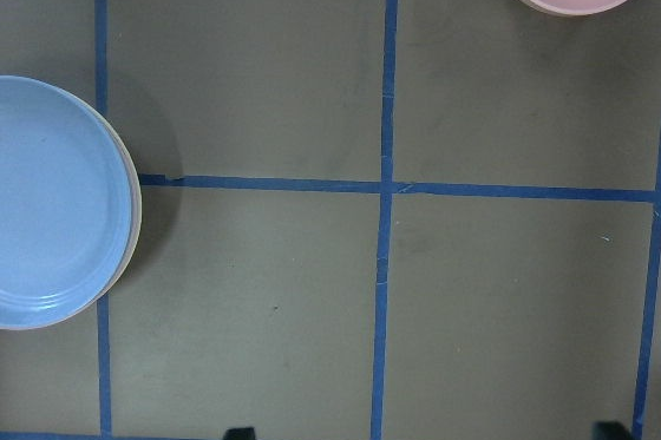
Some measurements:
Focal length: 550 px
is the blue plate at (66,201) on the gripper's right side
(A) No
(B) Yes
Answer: (A) No
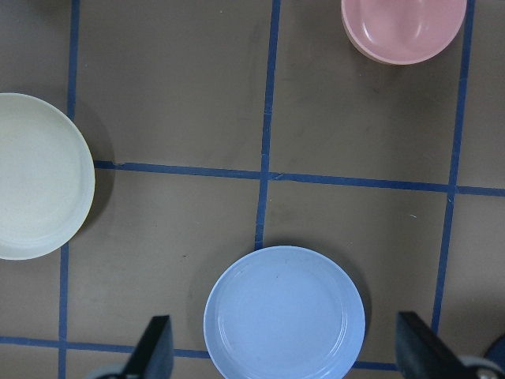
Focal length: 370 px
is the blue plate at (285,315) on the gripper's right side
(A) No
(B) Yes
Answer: (B) Yes
